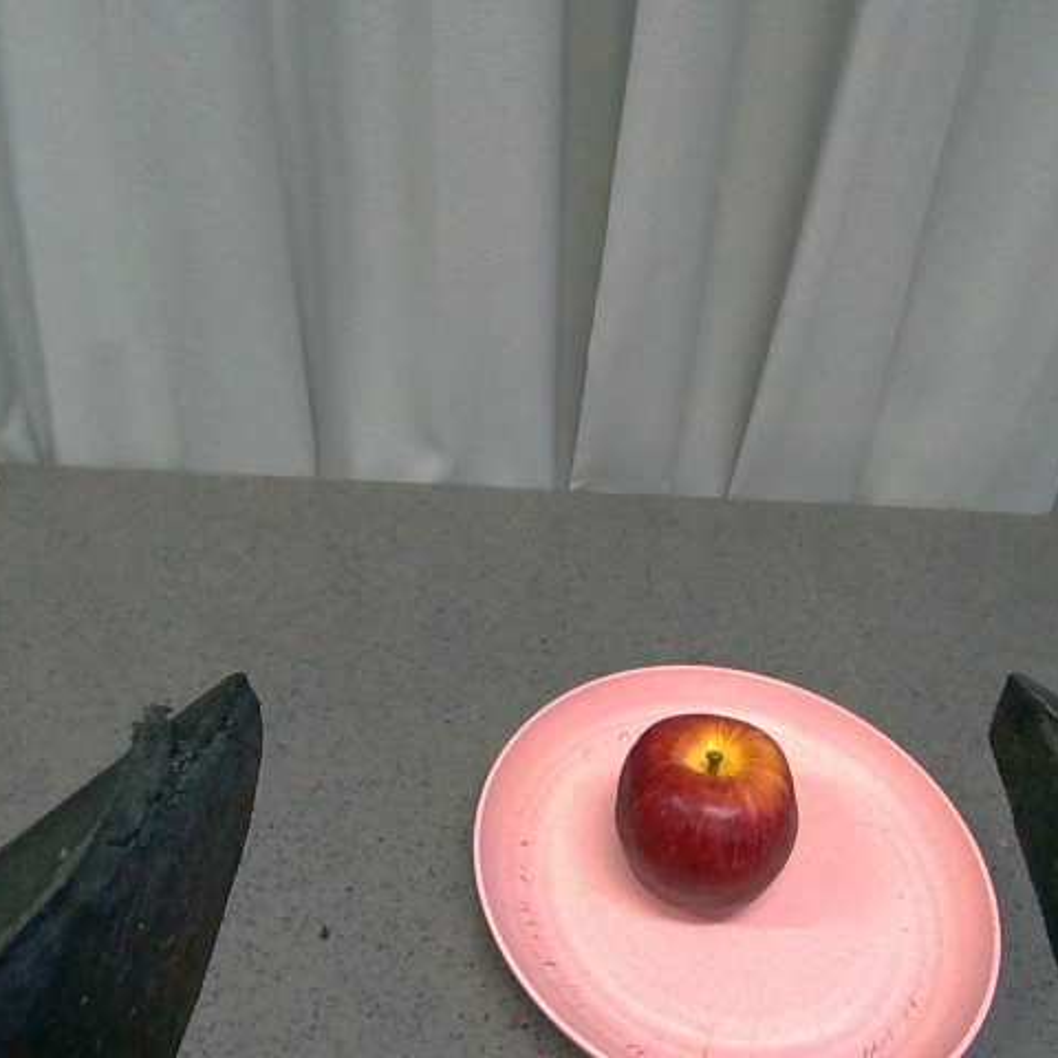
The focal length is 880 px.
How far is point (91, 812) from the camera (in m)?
0.074
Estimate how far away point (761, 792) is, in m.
0.351
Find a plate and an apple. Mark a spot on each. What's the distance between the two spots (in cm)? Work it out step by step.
Plate: pixel (889, 929), depth ≈ 38.1 cm
Apple: pixel (706, 810), depth ≈ 34.8 cm
Offset across the image ≈ 10.7 cm
Depth offset = 38.1 − 34.8 = 3.3 cm
Straight-line distance = √(offset across the image² + depth offset²) = √(10.7² + 3.3²) = 11.2 cm
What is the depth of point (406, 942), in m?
0.373
